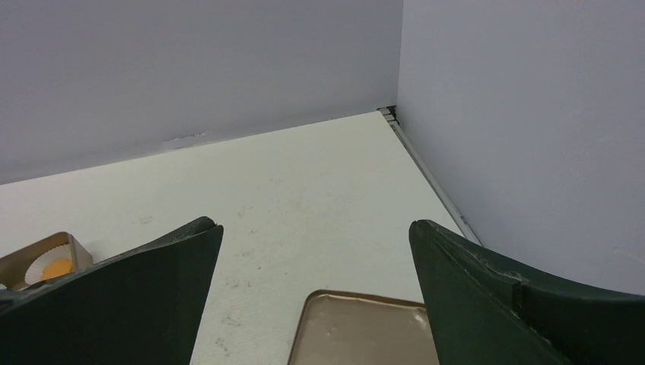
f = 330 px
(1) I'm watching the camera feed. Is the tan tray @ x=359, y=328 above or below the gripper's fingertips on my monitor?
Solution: below
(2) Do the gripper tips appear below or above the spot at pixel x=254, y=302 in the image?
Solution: above
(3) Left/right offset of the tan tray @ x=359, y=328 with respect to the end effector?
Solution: right 5.2 centimetres
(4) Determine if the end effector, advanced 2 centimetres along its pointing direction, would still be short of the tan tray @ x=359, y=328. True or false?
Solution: true
